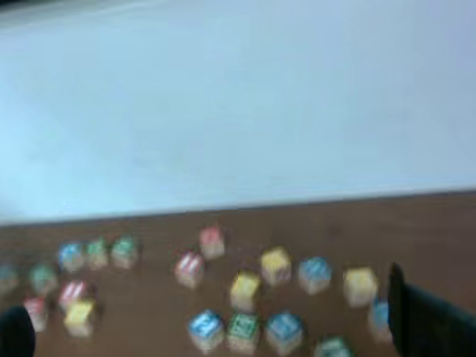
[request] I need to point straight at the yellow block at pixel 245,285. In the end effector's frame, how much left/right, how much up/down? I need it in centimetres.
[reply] right: 5.9 centimeters / down: 23.6 centimeters
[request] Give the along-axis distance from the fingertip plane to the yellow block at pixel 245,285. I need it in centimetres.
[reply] 31.0 centimeters
